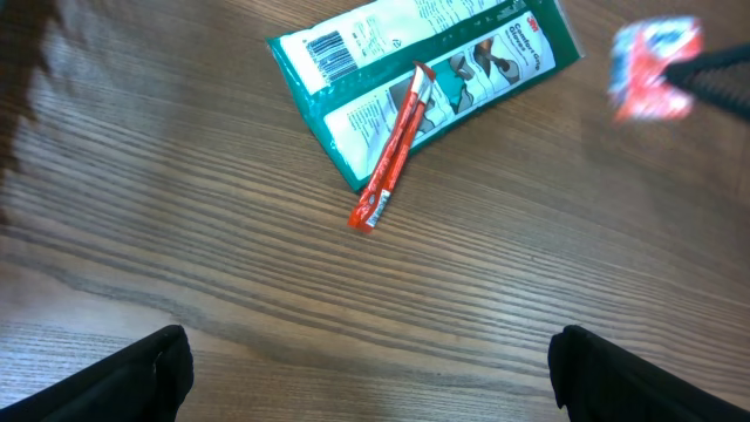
### left or right of the jaws: the green packet
Tell me briefly.
Hmm, right.

### Horizontally speaking, is the barcode at 326,48 right of the tool tip?
No

### If I want the jaws centered on the barcode at 326,48 vertically in the wrist view, how far up or down do I go? Report lengths in meters. Answer in a sentence.
Moving 0.056 m up aligns it.

### Forward distance along the tool axis, fingertips to the barcode at 326,48? Report lengths in meters. Tell me briefly.
0.267 m.

### The green packet — how far ahead of the fingertips along the approach axis? Report lengths in meters. Tell me briefly.
0.322 m or so.

